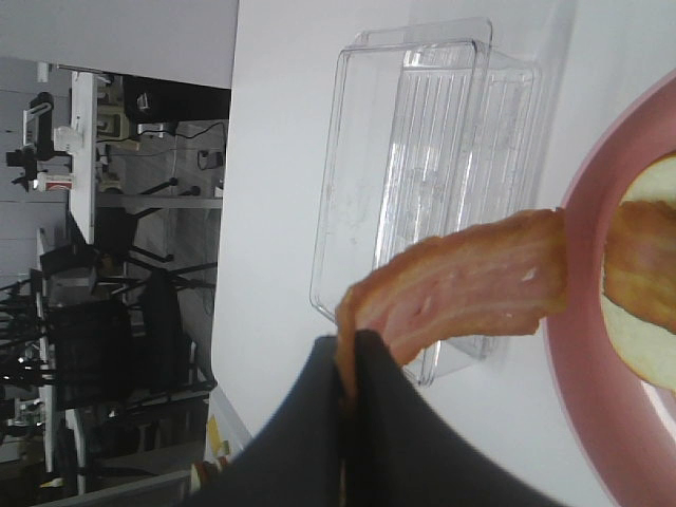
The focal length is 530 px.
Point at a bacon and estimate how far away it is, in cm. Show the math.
Location: (639, 264)
Opposite edges: (640, 201), (640, 318)
Size in pixels = 318 - 201 = 117 px
Real size ≈ 4.6 cm
Distance = focal length * real size / size in pixels = 530 * 4.6 / 117 = 20.8 cm
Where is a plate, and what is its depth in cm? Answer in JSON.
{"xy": [623, 417], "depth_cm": 23.0}
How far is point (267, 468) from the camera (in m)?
0.069
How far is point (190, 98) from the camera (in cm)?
138.0
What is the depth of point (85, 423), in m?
2.464
